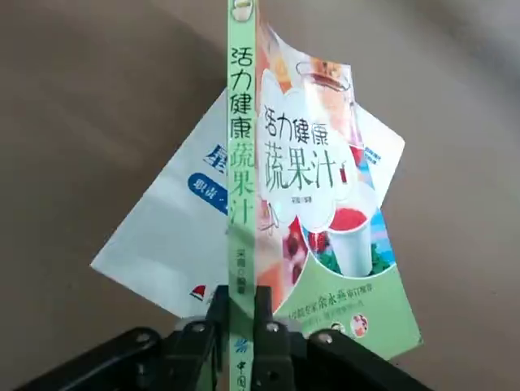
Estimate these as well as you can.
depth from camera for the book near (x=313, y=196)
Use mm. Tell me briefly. The z-distance from the camera to the book near (x=313, y=196) is 224 millimeters.
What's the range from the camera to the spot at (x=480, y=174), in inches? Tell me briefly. From where the picture was taken, the spot at (x=480, y=174) is about 16.7 inches away.
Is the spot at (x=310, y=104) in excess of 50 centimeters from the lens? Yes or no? No
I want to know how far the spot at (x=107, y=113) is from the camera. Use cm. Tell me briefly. The camera is separated from the spot at (x=107, y=113) by 25.9 centimeters.
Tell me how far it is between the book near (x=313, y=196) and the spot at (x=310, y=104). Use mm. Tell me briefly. Taking depth into account, the book near (x=313, y=196) and the spot at (x=310, y=104) are 77 millimeters apart.
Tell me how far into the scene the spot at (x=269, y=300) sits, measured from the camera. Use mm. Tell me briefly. The spot at (x=269, y=300) has a depth from the camera of 136 millimeters.
